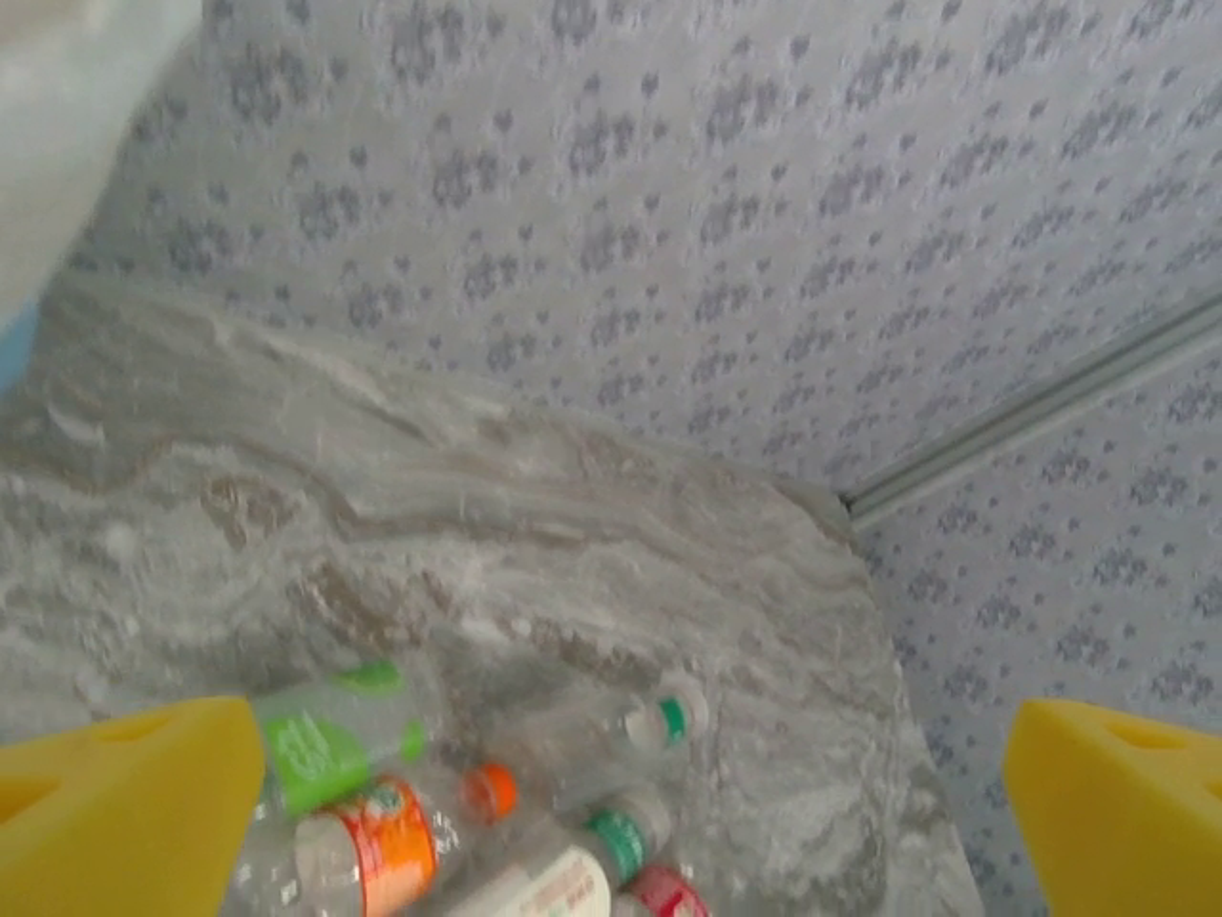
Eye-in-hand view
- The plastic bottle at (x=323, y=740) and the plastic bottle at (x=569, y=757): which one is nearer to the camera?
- The plastic bottle at (x=323, y=740).
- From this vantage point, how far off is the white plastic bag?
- ~0.149 metres.
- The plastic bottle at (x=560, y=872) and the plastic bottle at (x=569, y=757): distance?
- ~0.070 metres.
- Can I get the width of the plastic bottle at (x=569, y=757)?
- ~0.056 metres.
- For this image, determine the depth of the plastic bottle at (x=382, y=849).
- ~0.348 metres.
